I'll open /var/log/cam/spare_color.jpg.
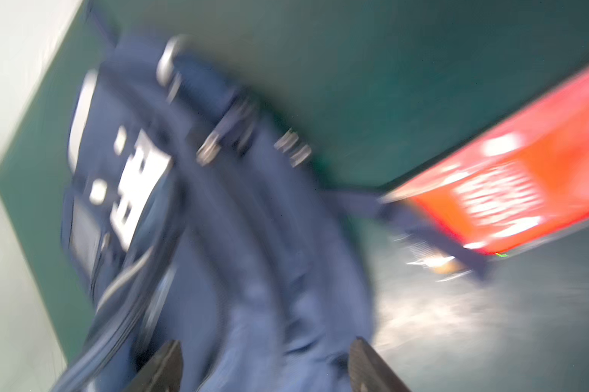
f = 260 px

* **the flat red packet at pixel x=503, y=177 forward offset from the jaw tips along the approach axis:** 11.5 cm.
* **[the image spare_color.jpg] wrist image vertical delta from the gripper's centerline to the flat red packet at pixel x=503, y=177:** Up 2.2 cm.
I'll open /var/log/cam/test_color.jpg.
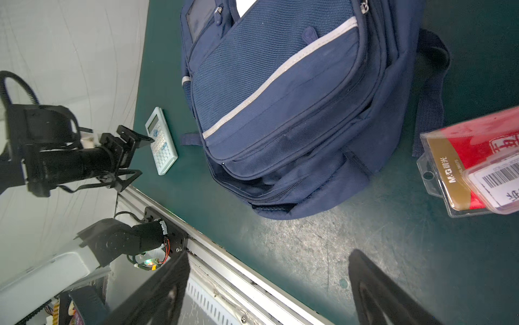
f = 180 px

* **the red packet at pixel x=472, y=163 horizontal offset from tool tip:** Right 20.7 cm.
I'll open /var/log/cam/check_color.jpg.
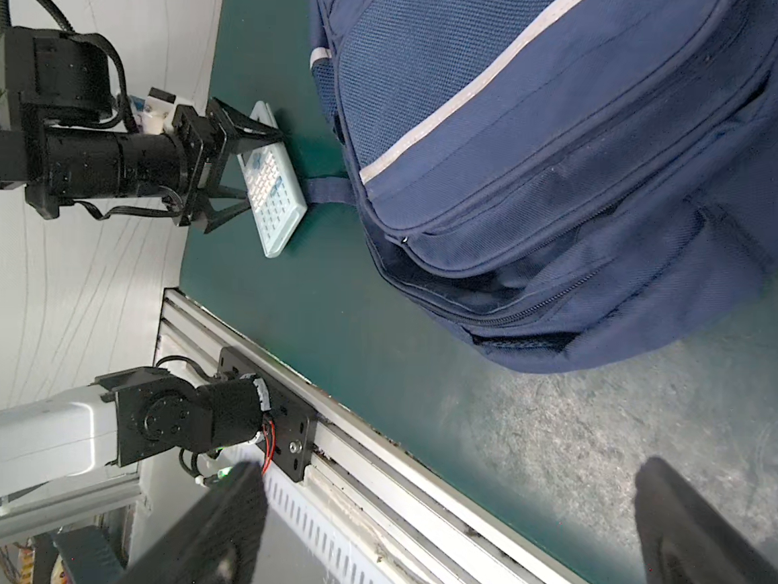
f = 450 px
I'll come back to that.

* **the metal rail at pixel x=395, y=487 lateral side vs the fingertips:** Left.
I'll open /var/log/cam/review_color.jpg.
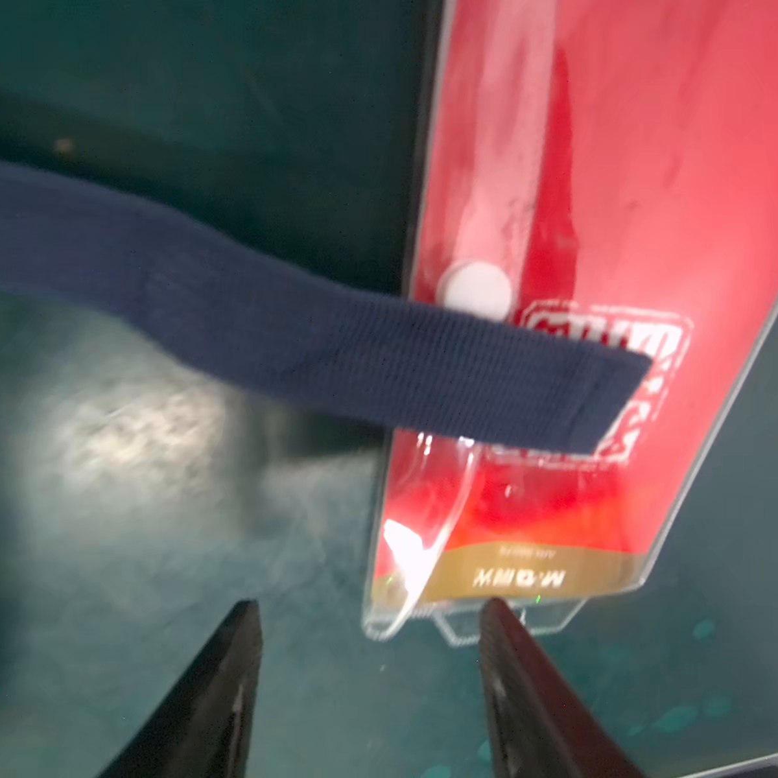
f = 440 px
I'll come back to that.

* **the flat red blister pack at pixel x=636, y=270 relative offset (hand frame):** Right 5.4 cm; up 6.7 cm; forward 2.2 cm.
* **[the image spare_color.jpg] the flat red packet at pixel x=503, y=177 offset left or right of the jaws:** Right 18.2 cm.
